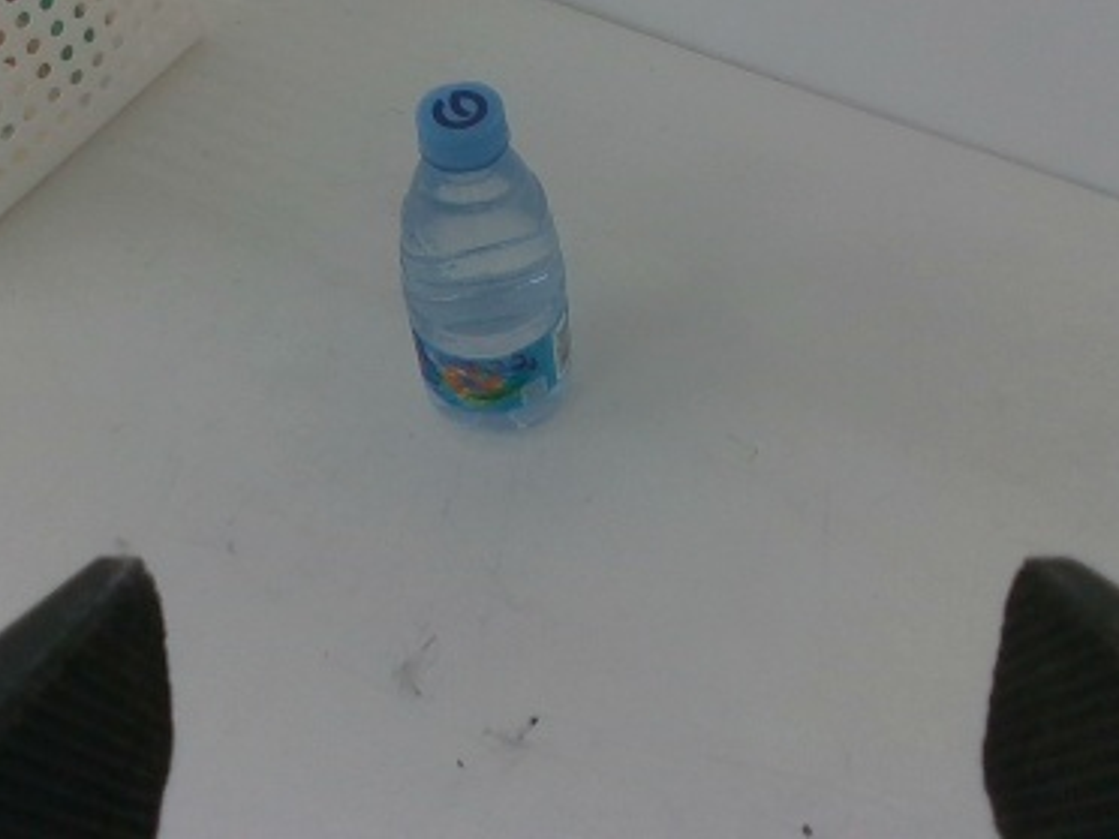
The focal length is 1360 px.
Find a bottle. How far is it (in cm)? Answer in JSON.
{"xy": [482, 263], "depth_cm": 50.3}
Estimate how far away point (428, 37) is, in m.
0.741
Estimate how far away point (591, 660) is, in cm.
51.8
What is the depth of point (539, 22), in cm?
75.7
